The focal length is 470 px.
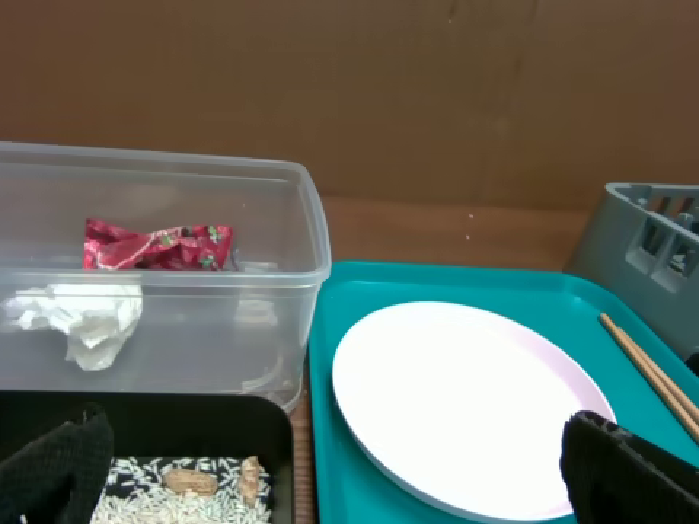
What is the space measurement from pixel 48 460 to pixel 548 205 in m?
0.694

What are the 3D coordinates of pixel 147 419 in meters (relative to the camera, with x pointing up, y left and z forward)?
(-0.084, 0.108, 0.248)

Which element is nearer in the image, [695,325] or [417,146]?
[695,325]

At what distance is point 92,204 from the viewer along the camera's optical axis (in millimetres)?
390

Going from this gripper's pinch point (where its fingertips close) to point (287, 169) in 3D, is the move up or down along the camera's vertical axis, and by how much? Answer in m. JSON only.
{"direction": "up", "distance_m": 0.109}

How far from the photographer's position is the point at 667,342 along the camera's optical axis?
1.363ft

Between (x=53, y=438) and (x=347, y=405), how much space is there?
0.231m

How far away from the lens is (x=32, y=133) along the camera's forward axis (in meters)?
0.534

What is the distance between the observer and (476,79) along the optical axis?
0.571 metres

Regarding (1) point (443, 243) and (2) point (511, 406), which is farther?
(1) point (443, 243)

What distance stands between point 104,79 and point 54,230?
0.701 ft

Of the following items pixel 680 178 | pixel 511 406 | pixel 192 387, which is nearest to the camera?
pixel 192 387

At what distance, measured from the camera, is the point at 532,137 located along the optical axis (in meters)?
0.618

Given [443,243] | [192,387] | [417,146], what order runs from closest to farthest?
[192,387] < [443,243] < [417,146]

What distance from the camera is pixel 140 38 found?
1.638 feet

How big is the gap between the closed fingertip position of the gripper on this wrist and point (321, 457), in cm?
18.2

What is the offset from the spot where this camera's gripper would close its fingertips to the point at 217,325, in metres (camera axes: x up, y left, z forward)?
(-0.001, 0.070, 0.166)

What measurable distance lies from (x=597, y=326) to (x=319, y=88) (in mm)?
389

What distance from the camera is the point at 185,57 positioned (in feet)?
1.691

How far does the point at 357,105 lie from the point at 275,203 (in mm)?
226

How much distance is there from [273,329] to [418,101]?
0.402 meters

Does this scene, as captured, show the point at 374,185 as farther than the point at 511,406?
Yes

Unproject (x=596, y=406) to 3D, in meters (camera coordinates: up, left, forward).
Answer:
(-0.097, -0.165, 0.318)

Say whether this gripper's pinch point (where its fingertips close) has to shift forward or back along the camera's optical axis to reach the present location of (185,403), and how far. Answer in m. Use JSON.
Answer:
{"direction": "forward", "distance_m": 0.151}

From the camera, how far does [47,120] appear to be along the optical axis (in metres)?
0.530

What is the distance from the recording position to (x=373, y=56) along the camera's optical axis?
54.0 centimetres

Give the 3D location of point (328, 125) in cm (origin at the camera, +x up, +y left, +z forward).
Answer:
(16.5, 2.6, 57.6)
